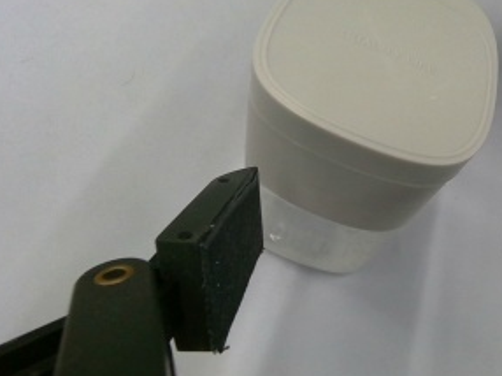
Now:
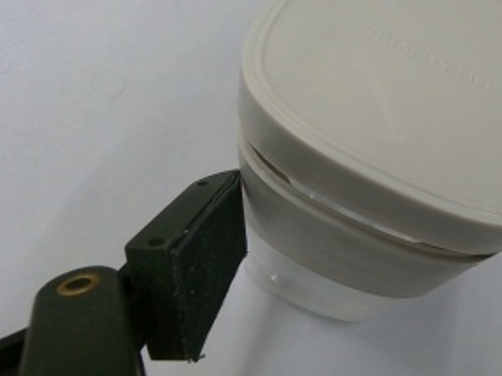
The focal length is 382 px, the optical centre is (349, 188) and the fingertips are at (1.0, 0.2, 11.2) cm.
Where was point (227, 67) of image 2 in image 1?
[225, 60]
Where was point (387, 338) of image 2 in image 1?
[367, 289]
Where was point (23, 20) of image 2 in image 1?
[42, 14]
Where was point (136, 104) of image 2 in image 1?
[144, 90]
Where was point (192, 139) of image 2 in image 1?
[197, 121]
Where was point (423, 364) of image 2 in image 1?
[398, 312]
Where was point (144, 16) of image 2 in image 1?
[150, 14]
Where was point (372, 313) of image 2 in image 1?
[358, 263]
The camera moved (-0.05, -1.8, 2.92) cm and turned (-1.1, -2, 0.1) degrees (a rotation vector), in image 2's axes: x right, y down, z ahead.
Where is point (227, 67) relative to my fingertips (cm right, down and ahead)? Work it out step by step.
Match in image 1: (225, 60)
Lens distortion: small
Without the rotation = (225, 60) rotated by (1.1, 2, -0.1) degrees = (239, 53)
Shift in y = 53 - 67 = -14 px
Pixels from centre = 53 - 188 = -135 px
Depth = (focal length * move down - pixels from centre * move ahead) / shift = (382 * (-1.8) - (-135) * 2.92) / (-14) = (-687.6 - (-394.2)) / (-14) = -293.4 / (-14) = 21.0 cm
Right of the camera = (x - centre x) * depth / focal length = (227 - 349) * 21.0 / 382 = -6.7 cm
Down from the camera = (y - centre y) * depth / focal length = (67 - 188) * 21.0 / 382 = -6.7 cm
From the fingertips = (right, down, depth) - fingertips = (-6.7, -6.7, 21.0) - (1.0, 0.2, 11.2) = (-7.7, -6.9, 9.8) cm
Is that point where the fingertips would close? no
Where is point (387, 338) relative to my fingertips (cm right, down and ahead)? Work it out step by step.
Match in image 1: (367, 289)
Lens distortion: small
Without the rotation = (367, 289) rotated by (1.1, 2, -0.1) degrees = (380, 281)
Shift in y = 281 - 338 = -57 px
Pixels from centre = 281 - 188 = 93 px
Depth = (focal length * move down - pixels from centre * move ahead) / shift = (382 * (-1.8) - 93 * 2.92) / (-57) = (-687.6 - 271.56) / (-57) = -959.16 / (-57) = 16.8 cm
Right of the camera = (x - centre x) * depth / focal length = (387 - 349) * 16.8 / 382 = 1.7 cm
Down from the camera = (y - centre y) * depth / focal length = (338 - 188) * 16.8 / 382 = 6.6 cm
From the fingertips = (right, down, depth) - fingertips = (1.7, 6.6, 16.8) - (1.0, 0.2, 11.2) = (0.7, 6.4, 5.6) cm
Is that point where the fingertips would close? no
